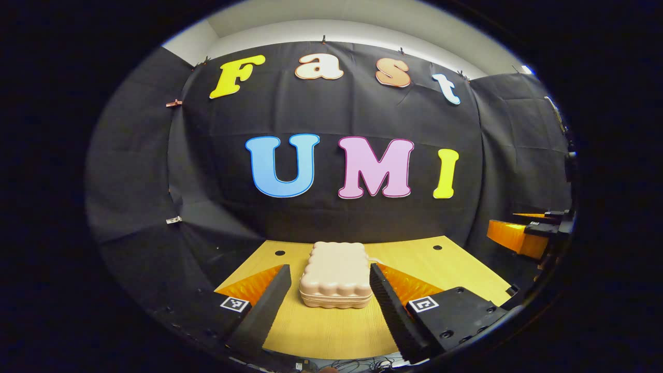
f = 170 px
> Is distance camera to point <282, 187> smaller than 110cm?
Yes.
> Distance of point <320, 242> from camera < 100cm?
Yes.
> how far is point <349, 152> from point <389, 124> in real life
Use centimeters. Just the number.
25.2
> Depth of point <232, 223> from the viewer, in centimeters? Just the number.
77.8
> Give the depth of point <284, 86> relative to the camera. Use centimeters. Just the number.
62.0
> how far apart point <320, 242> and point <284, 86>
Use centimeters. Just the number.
83.7
